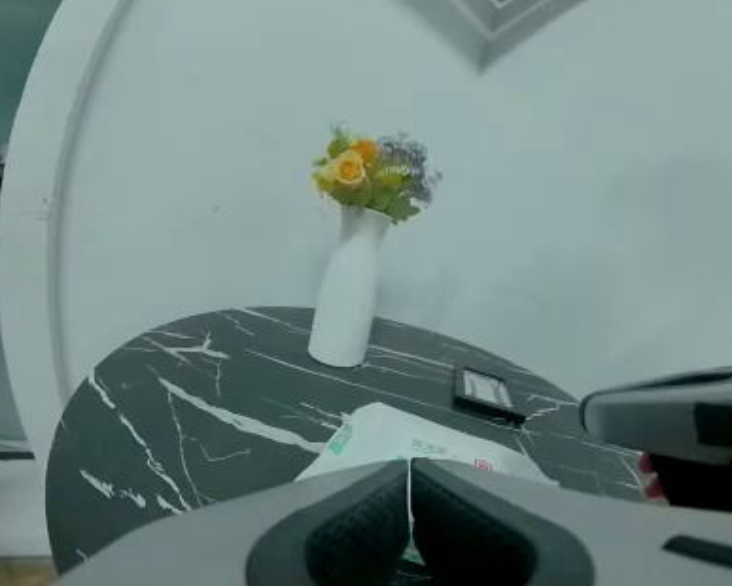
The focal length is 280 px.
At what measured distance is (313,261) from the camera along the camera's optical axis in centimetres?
70.3

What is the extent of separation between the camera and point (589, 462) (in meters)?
0.27

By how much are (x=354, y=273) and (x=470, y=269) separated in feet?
1.62

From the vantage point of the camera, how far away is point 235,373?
0.35 m

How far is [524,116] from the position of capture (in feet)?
2.27

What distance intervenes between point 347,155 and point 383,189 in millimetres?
94

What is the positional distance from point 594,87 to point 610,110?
3.61 inches

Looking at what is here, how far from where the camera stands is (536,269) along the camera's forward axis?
63.1cm

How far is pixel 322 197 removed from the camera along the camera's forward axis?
2.213ft

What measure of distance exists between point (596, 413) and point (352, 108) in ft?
2.51

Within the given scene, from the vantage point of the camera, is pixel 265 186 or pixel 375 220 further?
pixel 265 186

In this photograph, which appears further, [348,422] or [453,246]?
[453,246]

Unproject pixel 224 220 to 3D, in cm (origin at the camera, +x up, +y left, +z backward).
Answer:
(15.3, 29.4, -57.4)

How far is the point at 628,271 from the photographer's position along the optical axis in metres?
0.45

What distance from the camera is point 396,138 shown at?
0.43m

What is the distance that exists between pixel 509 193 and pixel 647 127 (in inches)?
15.30

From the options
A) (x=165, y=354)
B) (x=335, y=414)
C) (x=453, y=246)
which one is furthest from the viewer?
(x=453, y=246)

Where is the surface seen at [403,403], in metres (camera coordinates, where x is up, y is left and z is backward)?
(-0.148, -0.048, -0.360)

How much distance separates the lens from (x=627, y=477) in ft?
0.76

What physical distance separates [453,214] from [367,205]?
0.54 m

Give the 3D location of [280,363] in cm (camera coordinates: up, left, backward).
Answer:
(-10.0, 12.5, -40.2)

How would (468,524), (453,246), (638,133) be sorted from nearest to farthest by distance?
(468,524) → (638,133) → (453,246)

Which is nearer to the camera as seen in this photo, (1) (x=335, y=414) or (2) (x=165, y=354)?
(1) (x=335, y=414)
